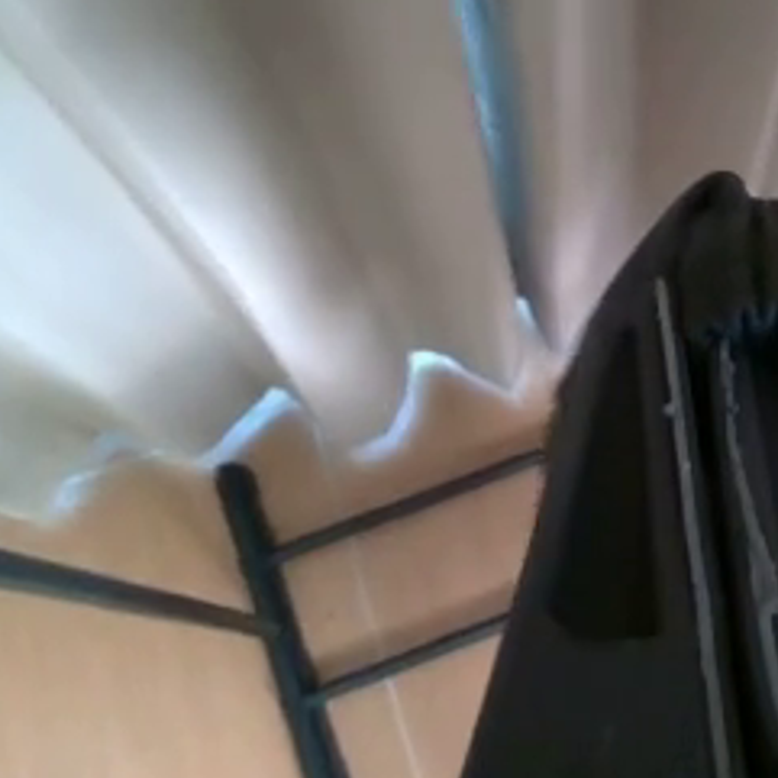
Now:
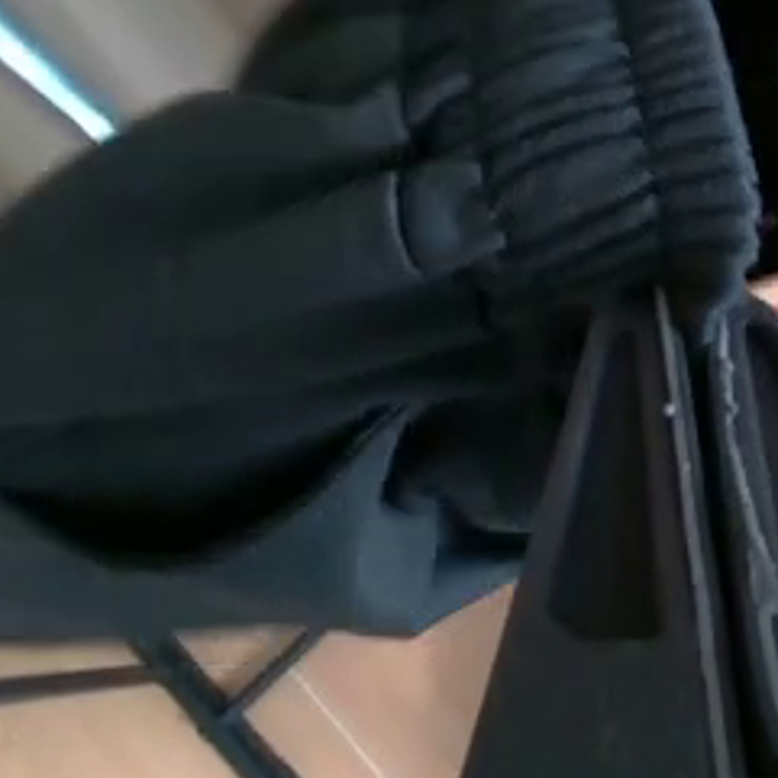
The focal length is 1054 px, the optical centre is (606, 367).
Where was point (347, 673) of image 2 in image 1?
[436, 699]
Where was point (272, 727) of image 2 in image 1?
[347, 726]
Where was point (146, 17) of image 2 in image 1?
[588, 32]
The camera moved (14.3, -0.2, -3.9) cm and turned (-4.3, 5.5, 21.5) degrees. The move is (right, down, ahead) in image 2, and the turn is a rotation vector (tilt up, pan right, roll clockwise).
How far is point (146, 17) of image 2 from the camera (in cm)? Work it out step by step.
Same point in image 1: (588, 32)
Lens distortion: small
Without the rotation = (588, 32) rotated by (4.3, -5.5, -21.5) degrees = (345, -10)
Disparity in x = 345 − 146 = 199 px
Pixels from centre = 345 − 606 = -261 px
Depth = (focal length × move right − pixels from centre × move ahead) / disparity = (1054 × 14.3 − (-261) × (-3.9)) / 199 = (15072.2 − 1017.9) / 199 = 14054.3 / 199 = 70.6 cm
